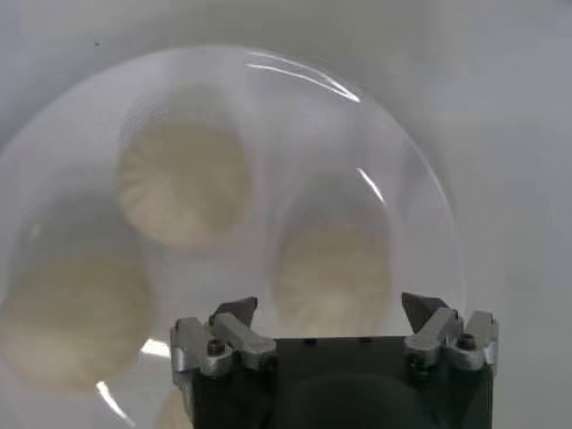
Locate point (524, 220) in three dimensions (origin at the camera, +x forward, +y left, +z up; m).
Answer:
(0.293, -0.193, -0.005)

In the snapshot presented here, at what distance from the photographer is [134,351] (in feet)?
0.848

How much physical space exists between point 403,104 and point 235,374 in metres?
0.236

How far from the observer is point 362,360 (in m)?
0.146

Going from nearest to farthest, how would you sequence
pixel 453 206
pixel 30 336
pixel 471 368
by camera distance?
pixel 471 368
pixel 30 336
pixel 453 206

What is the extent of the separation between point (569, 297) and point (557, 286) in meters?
0.014

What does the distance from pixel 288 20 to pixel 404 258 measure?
19.9 centimetres

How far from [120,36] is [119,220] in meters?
0.130

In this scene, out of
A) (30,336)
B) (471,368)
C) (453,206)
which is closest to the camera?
(471,368)

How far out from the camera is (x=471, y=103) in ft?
0.980

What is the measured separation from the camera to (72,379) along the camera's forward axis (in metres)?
0.251

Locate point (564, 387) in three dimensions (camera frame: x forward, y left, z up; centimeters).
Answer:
(28.3, -22.3, -13.9)

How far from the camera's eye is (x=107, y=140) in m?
0.258

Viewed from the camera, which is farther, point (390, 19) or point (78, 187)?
point (390, 19)

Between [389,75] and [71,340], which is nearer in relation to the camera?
[71,340]

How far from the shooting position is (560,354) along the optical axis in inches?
11.23

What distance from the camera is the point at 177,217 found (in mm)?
268

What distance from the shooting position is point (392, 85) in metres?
0.294

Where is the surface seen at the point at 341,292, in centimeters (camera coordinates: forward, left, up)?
(27.3, -4.1, -5.6)

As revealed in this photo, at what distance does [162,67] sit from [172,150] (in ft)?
0.176

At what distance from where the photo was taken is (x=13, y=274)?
0.806 ft

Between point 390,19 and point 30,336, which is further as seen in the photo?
point 390,19

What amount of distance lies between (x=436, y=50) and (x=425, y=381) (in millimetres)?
263
